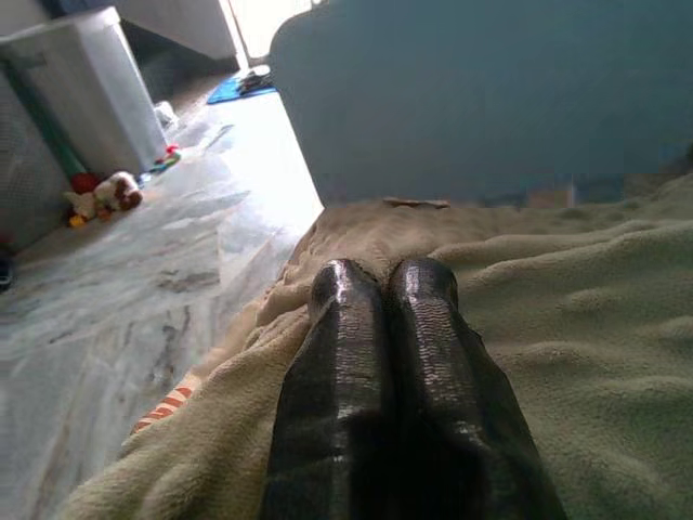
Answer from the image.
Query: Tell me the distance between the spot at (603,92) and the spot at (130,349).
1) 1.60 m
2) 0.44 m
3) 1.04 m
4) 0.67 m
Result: 3)
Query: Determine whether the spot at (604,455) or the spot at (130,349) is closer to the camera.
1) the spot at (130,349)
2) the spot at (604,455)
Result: 2)
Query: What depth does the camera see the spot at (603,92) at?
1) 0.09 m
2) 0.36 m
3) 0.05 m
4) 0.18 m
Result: 2)
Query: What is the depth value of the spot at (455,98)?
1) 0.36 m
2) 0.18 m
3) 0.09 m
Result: 1)
